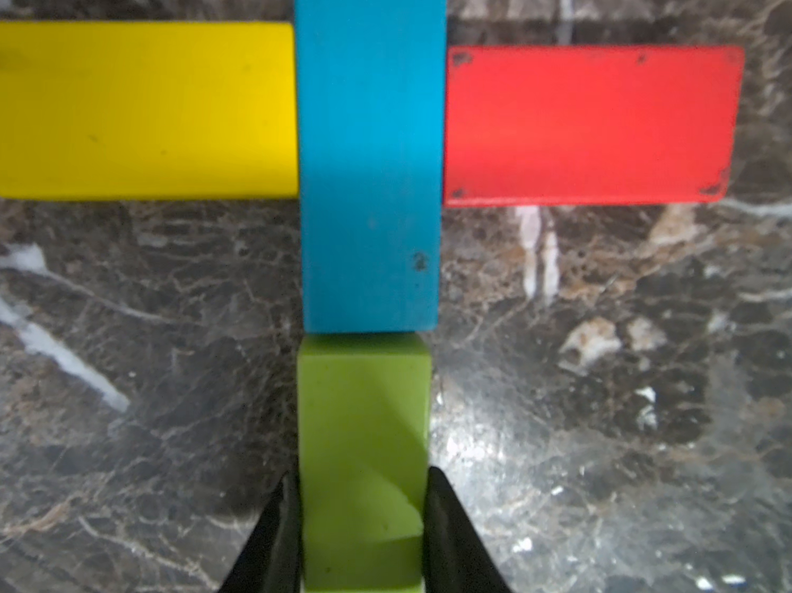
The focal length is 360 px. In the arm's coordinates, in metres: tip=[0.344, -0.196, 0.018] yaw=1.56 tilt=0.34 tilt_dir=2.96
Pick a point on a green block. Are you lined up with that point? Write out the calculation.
Green block: at (364, 392)
Spot straight below the gripper: (355, 483)
Offset right in the image: about 0.001 m
Offset up in the image: about 0.028 m
Image right, in the arm's axes = (cos(yaw), sin(yaw)) = (cos(1.56), sin(1.56)) = (0.011, 1.000)
Image up, in the arm's axes = (-sin(yaw), cos(yaw)) = (-1.000, 0.011)
Move = offset right * image right + offset up * image up = 0.001 * (0.011, 1.000) + 0.028 * (-1.000, 0.011) = (-0.028, 0.001) m
New position = tip + move = (0.344, -0.196) + (-0.028, 0.001) = (0.316, -0.195) m
Length of the move = sqrt((-0.028)^2 + 0.001^2) = 0.028 m
Lined up (within 0.02 m)? 0.028 >= 0.02, so no
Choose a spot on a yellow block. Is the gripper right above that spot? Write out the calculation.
Yellow block: at (136, 112)
Spot straight below the gripper: (355, 483)
Offset right in the image: about -0.043 m
Offset up in the image: about 0.084 m
Image right, in the arm's axes = (cos(yaw), sin(yaw)) = (cos(1.56), sin(1.56)) = (0.011, 1.000)
Image up, in the arm's axes = (-sin(yaw), cos(yaw)) = (-1.000, 0.011)
Move = offset right * image right + offset up * image up = -0.043 * (0.011, 1.000) + 0.084 * (-1.000, 0.011) = (-0.084, -0.042) m
New position = tip + move = (0.344, -0.196) + (-0.084, -0.042) = (0.260, -0.238) m
Length of the move = sqrt((-0.084)^2 + (-0.042)^2) = 0.094 m
Lined up (within 0.02 m)? 0.094 >= 0.02, so no
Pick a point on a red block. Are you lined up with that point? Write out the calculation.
Red block: at (587, 125)
Spot straight below the gripper: (355, 483)
Offset right in the image: about 0.046 m
Offset up in the image: about 0.082 m
Image right, in the arm's axes = (cos(yaw), sin(yaw)) = (cos(1.56), sin(1.56)) = (0.011, 1.000)
Image up, in the arm's axes = (-sin(yaw), cos(yaw)) = (-1.000, 0.011)
Move = offset right * image right + offset up * image up = 0.046 * (0.011, 1.000) + 0.082 * (-1.000, 0.011) = (-0.081, 0.047) m
New position = tip + move = (0.344, -0.196) + (-0.081, 0.047) = (0.263, -0.149) m
Length of the move = sqrt((-0.081)^2 + 0.047^2) = 0.094 m
Lined up (within 0.02 m)? 0.094 >= 0.02, so no
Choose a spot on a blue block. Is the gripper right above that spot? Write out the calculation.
Blue block: at (370, 155)
Spot straight below the gripper: (355, 483)
Offset right in the image: about 0.002 m
Offset up in the image: about 0.076 m
Image right, in the arm's axes = (cos(yaw), sin(yaw)) = (cos(1.56), sin(1.56)) = (0.011, 1.000)
Image up, in the arm's axes = (-sin(yaw), cos(yaw)) = (-1.000, 0.011)
Move = offset right * image right + offset up * image up = 0.002 * (0.011, 1.000) + 0.076 * (-1.000, 0.011) = (-0.076, 0.003) m
New position = tip + move = (0.344, -0.196) + (-0.076, 0.003) = (0.268, -0.193) m
Length of the move = sqrt((-0.076)^2 + 0.003^2) = 0.076 m
Lined up (within 0.02 m)? 0.076 >= 0.02, so no
